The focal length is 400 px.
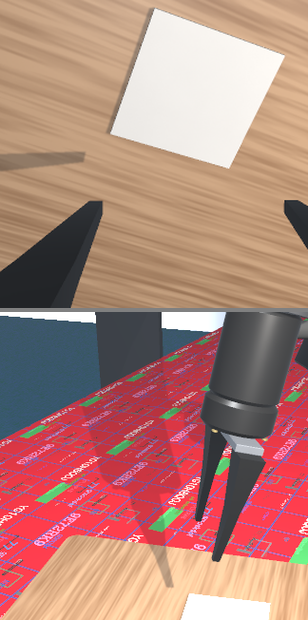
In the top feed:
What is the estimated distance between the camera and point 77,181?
255 mm

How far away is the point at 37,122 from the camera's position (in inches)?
9.21

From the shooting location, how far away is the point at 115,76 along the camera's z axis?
22.2 centimetres

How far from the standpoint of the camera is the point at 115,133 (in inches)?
9.31

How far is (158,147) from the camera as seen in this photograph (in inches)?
9.56
